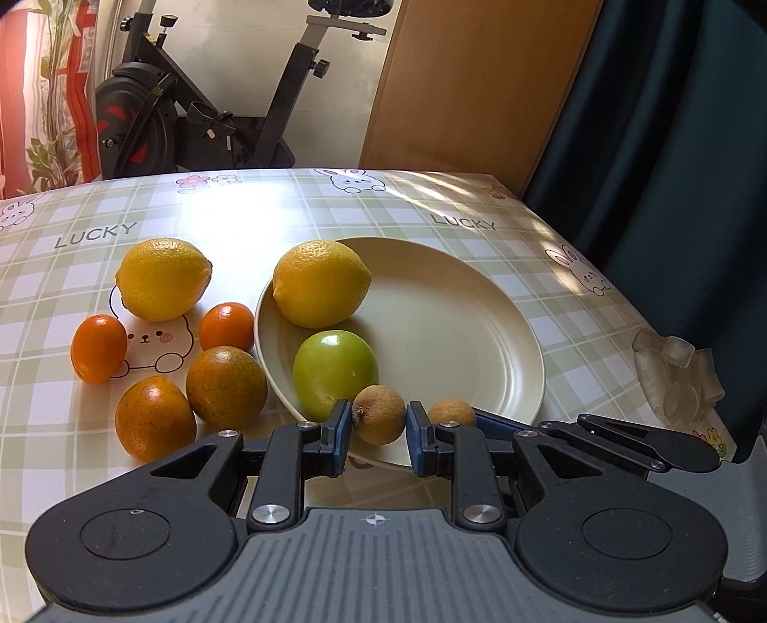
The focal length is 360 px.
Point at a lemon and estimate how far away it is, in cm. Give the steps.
Position in the image: (320, 282)
Edge pixels: (280, 309), (359, 257)
Span in the image = √((359 - 280)² + (309 - 257)²) = 95 px
Actual span ≈ 5.8 cm
Depth = focal length × actual span / span in the image = 360 × 5.8 / 95 = 22.0 cm
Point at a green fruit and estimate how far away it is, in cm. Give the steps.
Position in the image: (334, 364)
Edge pixels: (296, 392), (366, 344)
Span in the image = √((366 - 296)² + (392 - 344)²) = 85 px
Actual span ≈ 4.4 cm
Depth = focal length × actual span / span in the image = 360 × 4.4 / 85 = 18.6 cm
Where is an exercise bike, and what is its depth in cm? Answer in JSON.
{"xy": [145, 137], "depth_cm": 83.6}
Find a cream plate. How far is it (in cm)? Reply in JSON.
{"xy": [443, 331], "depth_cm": 26.1}
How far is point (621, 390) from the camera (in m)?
0.265
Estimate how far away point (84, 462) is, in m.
0.135
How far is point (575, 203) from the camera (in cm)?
51.6
